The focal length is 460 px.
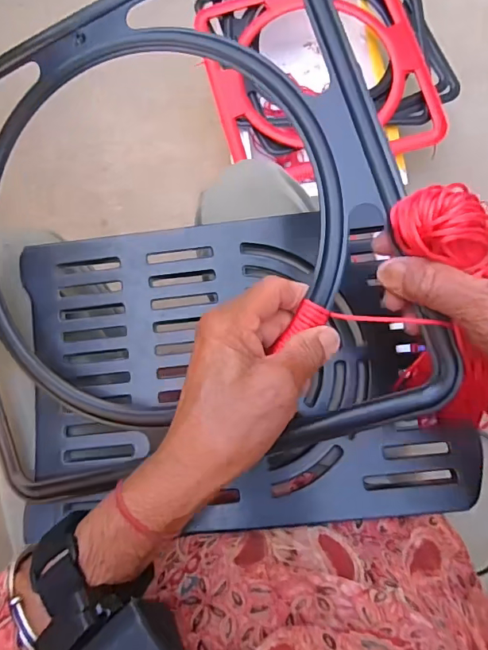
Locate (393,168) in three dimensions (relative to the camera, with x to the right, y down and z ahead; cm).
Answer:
(8.7, -9.4, 27.3)

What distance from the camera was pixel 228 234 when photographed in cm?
36.8

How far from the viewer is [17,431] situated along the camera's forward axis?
0.346m

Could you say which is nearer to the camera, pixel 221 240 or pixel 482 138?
pixel 221 240

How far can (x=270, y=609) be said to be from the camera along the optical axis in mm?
283

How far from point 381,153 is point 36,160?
2.486ft

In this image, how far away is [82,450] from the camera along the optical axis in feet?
1.218

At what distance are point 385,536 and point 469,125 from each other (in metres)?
0.916

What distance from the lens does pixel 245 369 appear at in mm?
236

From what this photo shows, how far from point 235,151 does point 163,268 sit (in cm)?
41.2

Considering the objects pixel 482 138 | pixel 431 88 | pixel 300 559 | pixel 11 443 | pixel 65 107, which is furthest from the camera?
pixel 482 138

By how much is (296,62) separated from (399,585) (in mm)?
900

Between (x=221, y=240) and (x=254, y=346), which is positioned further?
(x=221, y=240)

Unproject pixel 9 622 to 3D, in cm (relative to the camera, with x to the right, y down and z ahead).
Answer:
(-11.1, 13.9, 21.8)

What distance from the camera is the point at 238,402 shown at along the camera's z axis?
230 mm

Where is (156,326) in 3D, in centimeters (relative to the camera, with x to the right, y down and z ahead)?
(-7.4, 0.1, 37.6)

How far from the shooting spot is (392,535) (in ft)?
1.150

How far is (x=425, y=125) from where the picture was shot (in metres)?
0.735

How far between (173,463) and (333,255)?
0.491ft

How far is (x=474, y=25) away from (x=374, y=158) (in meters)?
0.960

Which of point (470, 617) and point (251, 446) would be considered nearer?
point (251, 446)

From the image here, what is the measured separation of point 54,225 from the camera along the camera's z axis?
0.813 metres

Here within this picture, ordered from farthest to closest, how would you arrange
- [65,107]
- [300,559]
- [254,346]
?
[65,107], [300,559], [254,346]
